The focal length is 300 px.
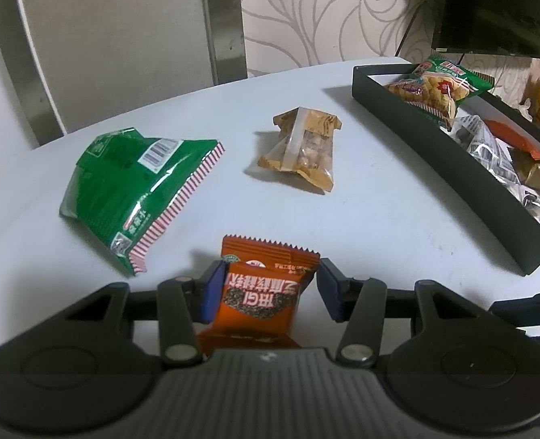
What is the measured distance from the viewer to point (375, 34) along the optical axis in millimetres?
539

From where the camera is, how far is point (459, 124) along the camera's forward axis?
0.241 metres

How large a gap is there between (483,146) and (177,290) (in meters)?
0.270

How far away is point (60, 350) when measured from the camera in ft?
0.177

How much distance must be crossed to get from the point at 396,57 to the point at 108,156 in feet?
1.682

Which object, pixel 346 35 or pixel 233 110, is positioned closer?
pixel 233 110

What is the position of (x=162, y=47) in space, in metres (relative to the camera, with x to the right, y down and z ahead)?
(-0.163, -0.256, 0.376)

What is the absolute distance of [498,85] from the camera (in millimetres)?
818

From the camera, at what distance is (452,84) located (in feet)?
0.848

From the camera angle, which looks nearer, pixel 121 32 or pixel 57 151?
pixel 57 151

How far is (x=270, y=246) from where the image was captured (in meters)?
0.149

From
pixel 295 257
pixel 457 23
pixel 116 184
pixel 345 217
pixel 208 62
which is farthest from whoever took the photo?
pixel 457 23

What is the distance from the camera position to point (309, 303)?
0.176m

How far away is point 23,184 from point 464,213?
1.514 feet

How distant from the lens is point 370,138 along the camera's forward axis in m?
0.286

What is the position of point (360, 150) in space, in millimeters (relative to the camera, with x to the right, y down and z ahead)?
(88, -66, 275)

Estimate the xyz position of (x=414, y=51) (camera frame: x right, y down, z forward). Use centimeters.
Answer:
(36.7, -41.5, 60.2)

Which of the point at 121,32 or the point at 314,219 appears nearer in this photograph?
the point at 314,219

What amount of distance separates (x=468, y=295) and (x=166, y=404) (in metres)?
0.197

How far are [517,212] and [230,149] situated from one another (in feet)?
0.852

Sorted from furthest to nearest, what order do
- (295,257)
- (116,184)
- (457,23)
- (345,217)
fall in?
(457,23) → (345,217) → (116,184) → (295,257)

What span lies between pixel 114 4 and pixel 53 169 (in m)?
0.246

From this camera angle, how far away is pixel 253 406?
47mm
